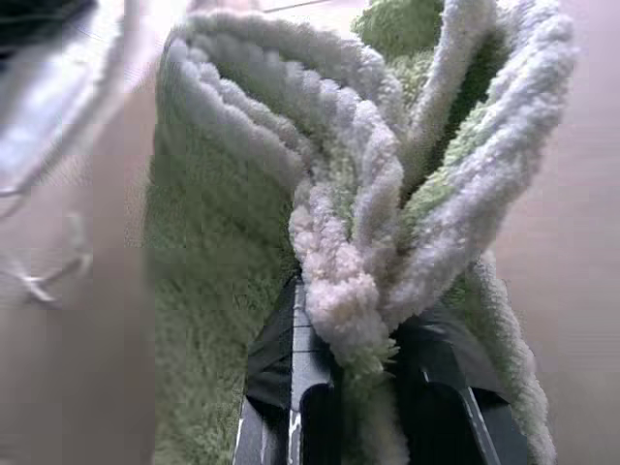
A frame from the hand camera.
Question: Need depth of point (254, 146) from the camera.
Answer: 8.2 cm

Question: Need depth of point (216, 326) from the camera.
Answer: 10.1 cm

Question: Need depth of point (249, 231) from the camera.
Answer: 9.8 cm

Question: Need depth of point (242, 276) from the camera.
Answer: 10.0 cm

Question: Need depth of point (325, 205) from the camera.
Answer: 6.8 cm

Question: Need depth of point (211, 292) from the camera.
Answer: 10.4 cm

